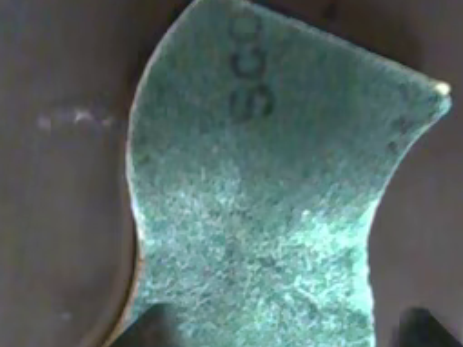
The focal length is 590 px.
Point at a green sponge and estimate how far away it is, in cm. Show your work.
Position in the image: (280, 118)
Edge pixels: (132, 202), (367, 267)
Apparent size = sqrt((367 - 132)**2 + (267 - 202)**2) = 244 px
Physical size ~ 6.0 cm
Distance = focal length * physical size / apparent size = 590 * 6.0 / 244 = 14.5 cm
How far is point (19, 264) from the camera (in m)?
0.158
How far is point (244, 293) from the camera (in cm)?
14.3
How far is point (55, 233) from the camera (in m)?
0.159
